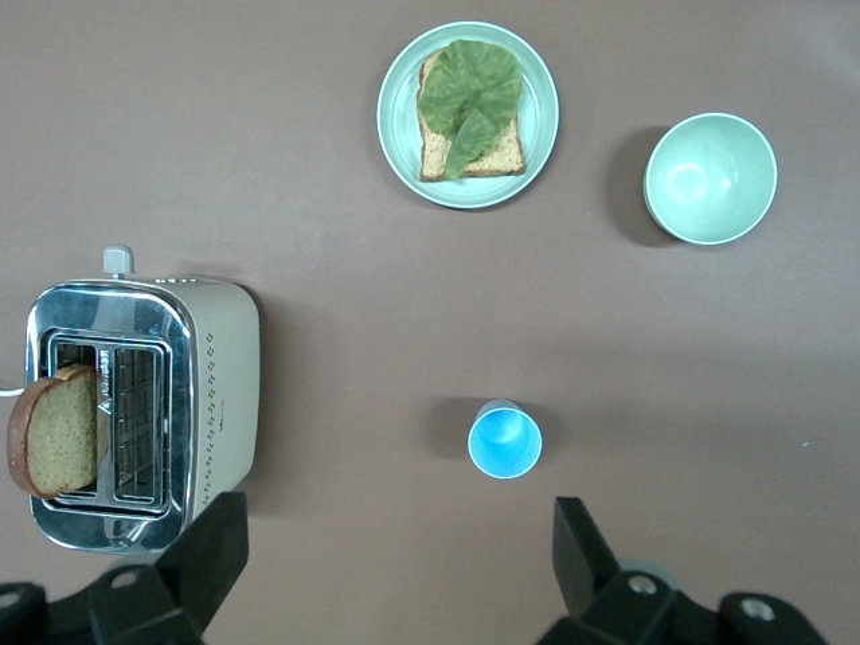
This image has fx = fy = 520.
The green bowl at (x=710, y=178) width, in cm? roughly 13.5 cm
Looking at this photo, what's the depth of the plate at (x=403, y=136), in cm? Close to 58.8 cm.
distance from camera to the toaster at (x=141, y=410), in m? It's roughly 0.495 m from the lens.
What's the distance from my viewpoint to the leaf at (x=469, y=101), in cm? It's roughly 56.4 cm from the lens.
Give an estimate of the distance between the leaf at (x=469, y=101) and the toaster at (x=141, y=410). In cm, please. About 46.0 cm apart.
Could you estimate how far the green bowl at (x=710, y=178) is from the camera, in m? Looks like 0.579 m.
